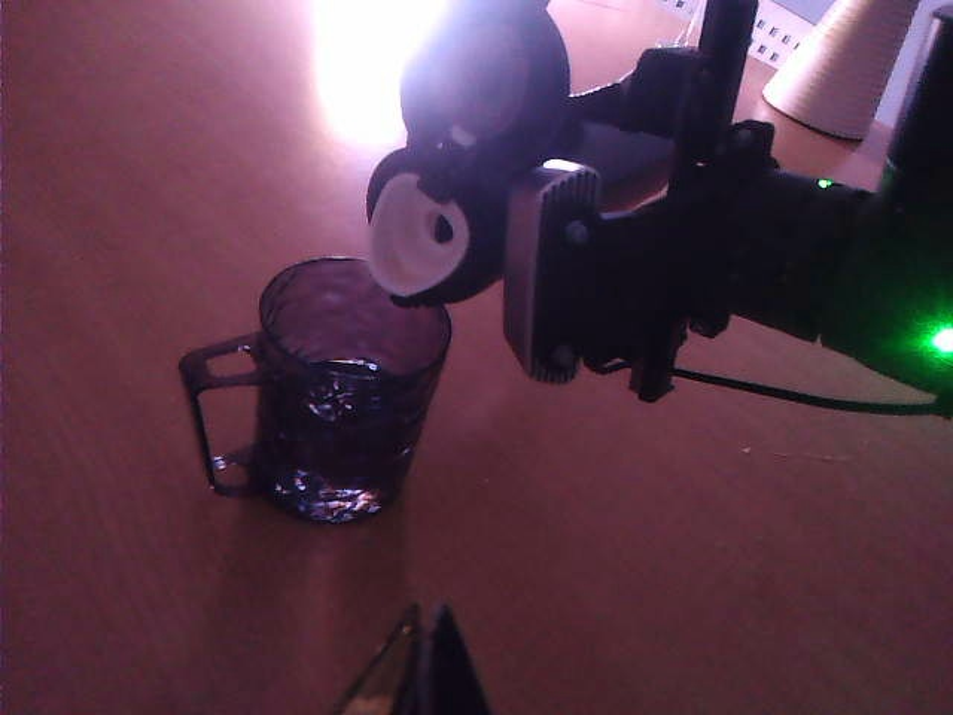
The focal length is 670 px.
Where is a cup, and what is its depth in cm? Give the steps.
Position in the image: (338, 450)
Edge pixels: (268, 494), (346, 258)
Apparent size = √((346 − 268)² + (494 − 258)²) = 249 px
Physical size ≈ 10.8 cm
Depth = focal length × physical size ÷ apparent size = 670 × 10.8 ÷ 249 = 29.1 cm
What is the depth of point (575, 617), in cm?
30.3
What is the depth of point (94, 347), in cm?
33.5
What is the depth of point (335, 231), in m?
0.461
